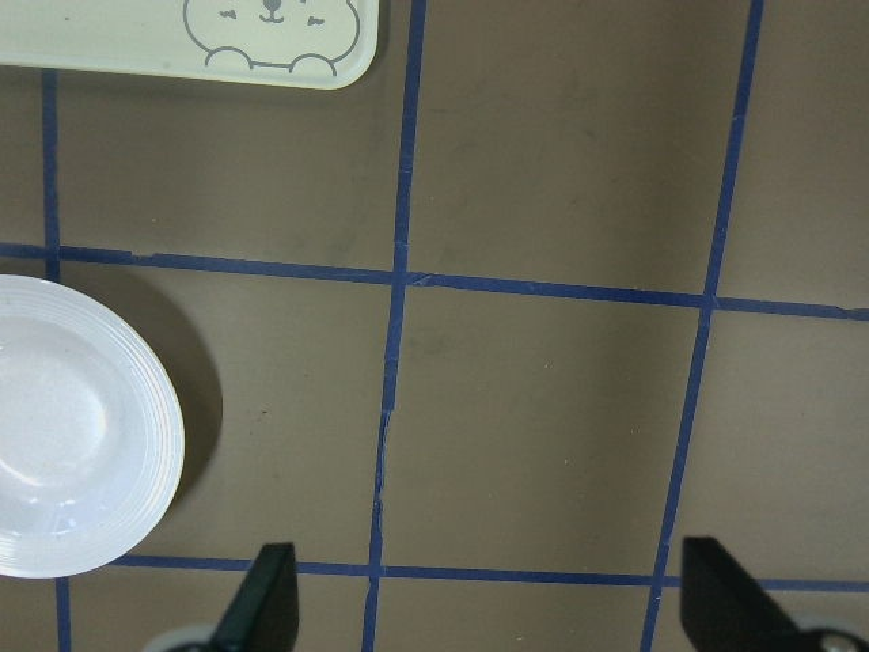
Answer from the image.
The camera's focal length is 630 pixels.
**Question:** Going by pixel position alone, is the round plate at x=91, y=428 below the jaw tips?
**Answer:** no

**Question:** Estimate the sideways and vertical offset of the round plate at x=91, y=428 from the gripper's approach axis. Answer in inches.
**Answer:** left: 10.7; down: 2.1

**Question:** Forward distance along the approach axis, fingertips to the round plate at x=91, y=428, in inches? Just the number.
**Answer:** 12.0

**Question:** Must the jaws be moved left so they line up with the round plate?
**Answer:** yes

